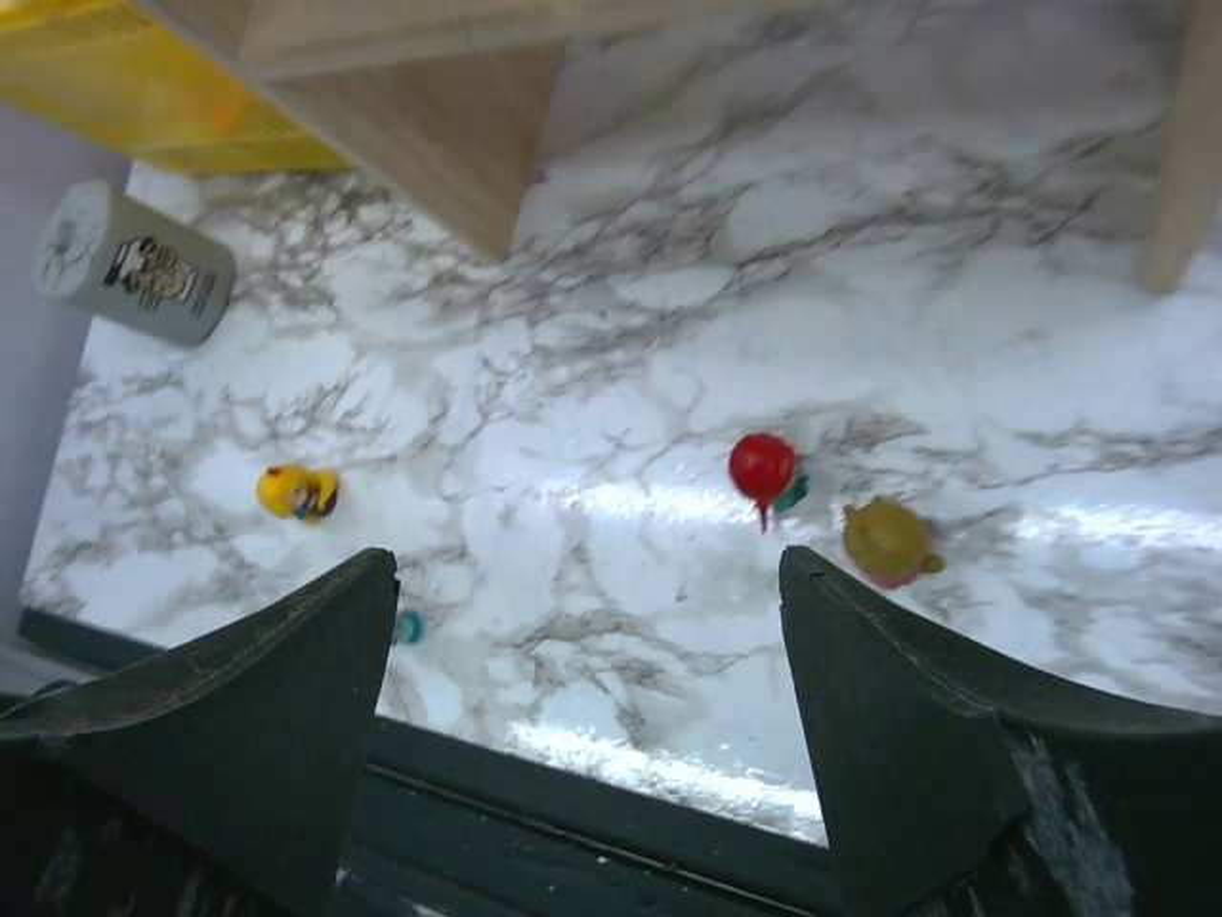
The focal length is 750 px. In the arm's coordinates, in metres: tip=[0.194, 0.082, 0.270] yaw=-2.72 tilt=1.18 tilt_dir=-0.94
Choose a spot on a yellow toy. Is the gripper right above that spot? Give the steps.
Yellow toy: at (298, 491)
Going straight down, the gripper lands at: (849, 618)
Offset right in the image ≈ -0.355 m
Offset up in the image ≈ 0.097 m
Image right, in the arm's axes = (cos(yaw), sin(yaw)) = (cos(-2.72), sin(-2.72)) = (-0.912, -0.409)
Image up, in the arm's axes = (-sin(yaw), cos(yaw)) = (0.409, -0.912)
Move = offset right × image right + offset up × image up = -0.355 × (-0.912, -0.409) + 0.097 × (0.409, -0.912) = (0.363, 0.057) m
Goal = tip + move = (0.194, 0.082) + (0.363, 0.057) = (0.557, 0.139) m
Distance to move = √(0.363² + 0.057²) = 0.367 m
Lined up (within 0.02 m)? 0.367 ≥ 0.02, so no
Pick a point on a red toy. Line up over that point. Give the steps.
Red toy: at (766, 469)
Going straight down, the gripper lands at: (849, 618)
Offset right in the image ≈ -0.023 m
Offset up in the image ≈ 0.068 m
Image right, in the arm's axes = (cos(yaw), sin(yaw)) = (cos(-2.72), sin(-2.72)) = (-0.912, -0.409)
Image up, in the arm's axes = (-sin(yaw), cos(yaw)) = (0.409, -0.912)
Move = offset right × image right + offset up × image up = -0.023 × (-0.912, -0.409) + 0.068 × (0.409, -0.912) = (0.049, -0.053) m
Goal = tip + move = (0.194, 0.082) + (0.049, -0.053) = (0.243, 0.029) m
Distance to move = √(0.049² + (-0.053)²) = 0.072 m
Lined up to begin with (within 0.02 m)? 0.072 ≥ 0.02, so no
